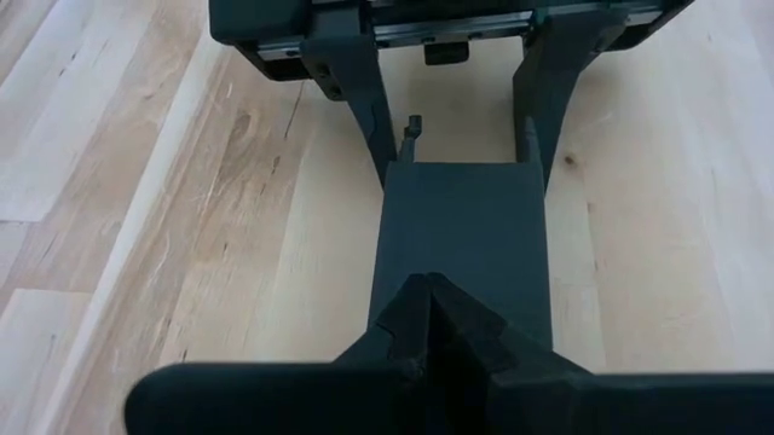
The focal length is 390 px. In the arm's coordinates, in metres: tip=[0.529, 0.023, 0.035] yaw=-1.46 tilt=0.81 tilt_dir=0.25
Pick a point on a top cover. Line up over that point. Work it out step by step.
Top cover: at (466, 260)
Where the gripper would land: (433, 317)
Gap right in the image ≈ 0.012 m
Gap up in the image ≈ 0.009 m
Image right, in the arm's axes = (cos(yaw), sin(yaw)) = (cos(-1.46), sin(-1.46)) = (0.111, -0.994)
Image up, in the arm's axes = (-sin(yaw), cos(yaw)) = (0.994, 0.111)
Move = gap right · image right + gap up · image up = 0.012 · (0.111, -0.994) + 0.009 · (0.994, 0.111) = (0.010, -0.011) m
New position = tip + move = (0.529, 0.023) + (0.010, -0.011) = (0.539, 0.012) m
Distance to move = √(0.010² + (-0.011)²) = 0.015 m
Lined up before the move (within 0.02 m)? 0.015 < 0.02, so yes
